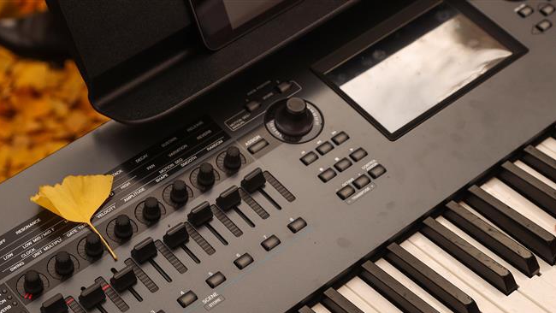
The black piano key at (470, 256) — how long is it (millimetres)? roughly 87 millimetres
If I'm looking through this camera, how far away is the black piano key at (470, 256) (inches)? roughly 39.9 inches
